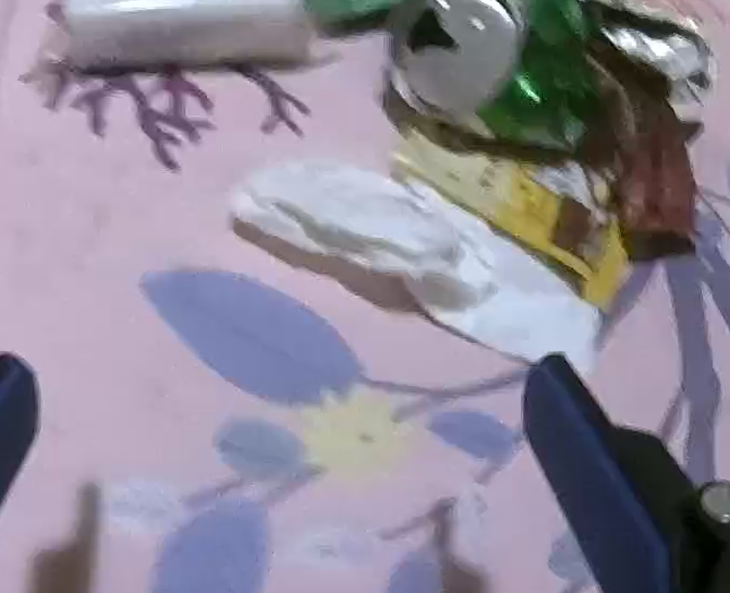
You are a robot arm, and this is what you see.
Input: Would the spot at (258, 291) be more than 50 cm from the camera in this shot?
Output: No
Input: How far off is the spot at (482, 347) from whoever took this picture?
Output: 22.2 cm
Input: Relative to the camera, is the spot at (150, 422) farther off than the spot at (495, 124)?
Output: No
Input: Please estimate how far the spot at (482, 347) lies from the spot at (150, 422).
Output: 10.8 cm
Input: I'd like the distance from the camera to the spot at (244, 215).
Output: 21.2 cm
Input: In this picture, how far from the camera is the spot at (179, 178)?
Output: 22.2 cm
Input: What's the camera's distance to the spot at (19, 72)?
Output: 22.5 cm
